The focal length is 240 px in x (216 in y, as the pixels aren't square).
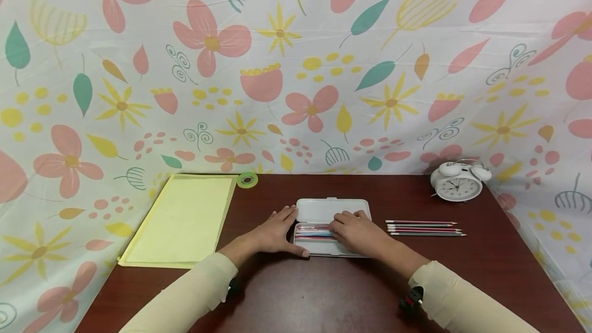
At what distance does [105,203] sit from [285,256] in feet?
1.472

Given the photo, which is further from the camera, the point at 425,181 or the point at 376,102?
the point at 425,181

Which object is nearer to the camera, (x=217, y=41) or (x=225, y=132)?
(x=217, y=41)

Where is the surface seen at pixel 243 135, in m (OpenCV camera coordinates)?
(-0.140, -0.091, 0.631)

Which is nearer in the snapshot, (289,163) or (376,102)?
(376,102)

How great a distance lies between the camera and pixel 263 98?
1.722 ft

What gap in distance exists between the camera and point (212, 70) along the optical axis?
48.0cm

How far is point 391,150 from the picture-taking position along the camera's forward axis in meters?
0.647

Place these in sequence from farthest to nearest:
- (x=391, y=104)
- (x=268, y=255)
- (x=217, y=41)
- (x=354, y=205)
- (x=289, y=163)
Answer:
(x=289, y=163)
(x=354, y=205)
(x=268, y=255)
(x=391, y=104)
(x=217, y=41)

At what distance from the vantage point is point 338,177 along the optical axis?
31.26 inches

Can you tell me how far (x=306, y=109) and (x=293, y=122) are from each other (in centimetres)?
5.1

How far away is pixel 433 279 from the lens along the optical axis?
1.271 feet

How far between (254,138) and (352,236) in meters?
0.375

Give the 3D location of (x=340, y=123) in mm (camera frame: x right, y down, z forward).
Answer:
(109, -117, 584)

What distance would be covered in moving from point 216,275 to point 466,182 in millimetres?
635

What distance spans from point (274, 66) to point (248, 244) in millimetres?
397

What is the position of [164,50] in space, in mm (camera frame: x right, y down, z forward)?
(-265, -259, 477)

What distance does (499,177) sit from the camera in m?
0.660

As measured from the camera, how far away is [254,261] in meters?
0.575

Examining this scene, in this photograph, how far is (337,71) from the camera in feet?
1.550

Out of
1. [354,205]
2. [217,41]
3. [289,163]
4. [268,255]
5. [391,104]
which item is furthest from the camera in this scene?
[289,163]

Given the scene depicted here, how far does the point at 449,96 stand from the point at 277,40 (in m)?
0.354

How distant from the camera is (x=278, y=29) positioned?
0.395 meters
